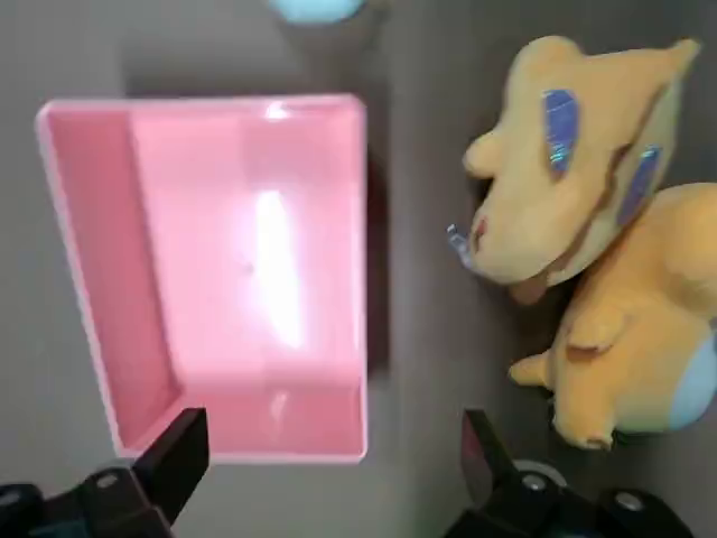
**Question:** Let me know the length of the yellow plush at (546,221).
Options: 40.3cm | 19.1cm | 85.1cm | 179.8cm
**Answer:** 19.1cm

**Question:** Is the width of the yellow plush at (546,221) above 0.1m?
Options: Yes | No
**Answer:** Yes

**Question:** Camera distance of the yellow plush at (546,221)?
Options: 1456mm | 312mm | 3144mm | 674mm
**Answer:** 312mm

